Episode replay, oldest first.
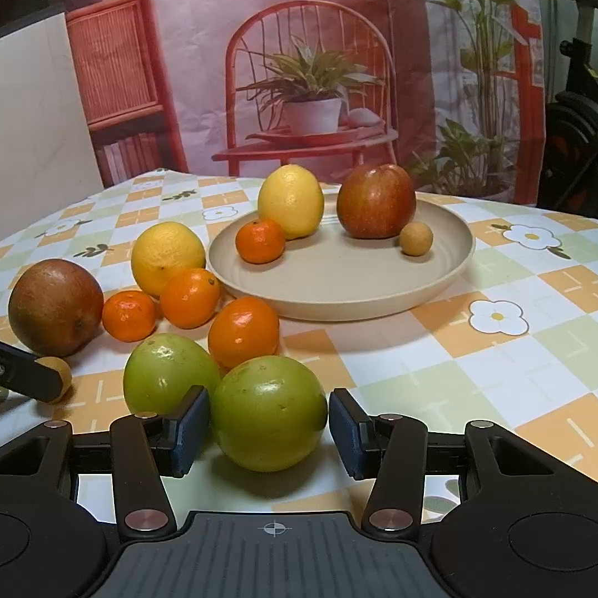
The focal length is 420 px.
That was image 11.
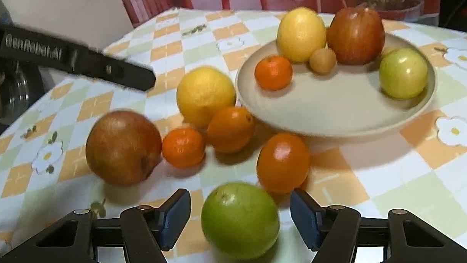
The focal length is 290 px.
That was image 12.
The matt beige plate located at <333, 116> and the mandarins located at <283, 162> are 8.5 centimeters apart.
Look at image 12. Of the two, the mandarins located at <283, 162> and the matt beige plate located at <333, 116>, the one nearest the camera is the mandarins.
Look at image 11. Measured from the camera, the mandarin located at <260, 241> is 31.1 centimeters away.
